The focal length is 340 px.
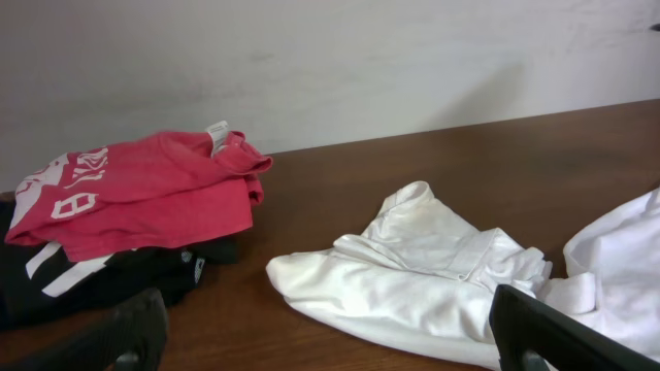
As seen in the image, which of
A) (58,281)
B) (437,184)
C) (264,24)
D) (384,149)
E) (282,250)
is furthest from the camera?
(384,149)

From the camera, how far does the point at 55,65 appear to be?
20.43 inches

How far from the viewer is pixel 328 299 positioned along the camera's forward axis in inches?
11.56

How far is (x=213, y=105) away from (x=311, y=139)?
18.1cm

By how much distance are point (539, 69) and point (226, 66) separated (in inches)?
21.79

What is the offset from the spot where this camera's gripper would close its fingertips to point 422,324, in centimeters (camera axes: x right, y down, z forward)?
(7.4, 7.7, 17.3)

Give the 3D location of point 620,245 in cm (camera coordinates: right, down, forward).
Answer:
(27.4, 5.6, 31.4)

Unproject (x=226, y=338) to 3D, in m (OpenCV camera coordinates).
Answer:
(-0.091, 0.132, 0.289)

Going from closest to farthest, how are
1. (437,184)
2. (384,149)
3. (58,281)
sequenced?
1. (58,281)
2. (437,184)
3. (384,149)

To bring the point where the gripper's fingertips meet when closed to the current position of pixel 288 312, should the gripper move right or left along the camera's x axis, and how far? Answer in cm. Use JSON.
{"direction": "left", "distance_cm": 3.9}

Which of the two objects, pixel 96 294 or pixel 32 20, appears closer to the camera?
pixel 96 294

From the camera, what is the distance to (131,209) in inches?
12.59

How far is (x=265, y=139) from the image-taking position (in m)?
0.614

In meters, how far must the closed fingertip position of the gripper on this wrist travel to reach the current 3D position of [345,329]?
0.202

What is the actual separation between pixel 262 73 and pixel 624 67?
66.2 cm

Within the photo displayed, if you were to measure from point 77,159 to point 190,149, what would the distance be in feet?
0.418

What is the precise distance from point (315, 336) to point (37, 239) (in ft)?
0.884

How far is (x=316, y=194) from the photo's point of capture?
0.484 m

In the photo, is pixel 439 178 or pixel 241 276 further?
pixel 439 178

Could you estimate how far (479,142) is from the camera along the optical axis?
1.866 ft

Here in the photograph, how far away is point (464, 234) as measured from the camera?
362 millimetres

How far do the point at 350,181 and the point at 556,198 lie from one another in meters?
0.268

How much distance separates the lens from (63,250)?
30.2cm

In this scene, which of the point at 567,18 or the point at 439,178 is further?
the point at 567,18

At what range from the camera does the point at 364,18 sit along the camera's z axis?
0.534 meters

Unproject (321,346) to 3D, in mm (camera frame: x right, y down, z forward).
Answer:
(-8, 132, 274)

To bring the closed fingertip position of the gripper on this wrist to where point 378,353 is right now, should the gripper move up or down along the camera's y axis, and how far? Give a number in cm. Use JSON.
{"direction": "down", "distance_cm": 9.8}
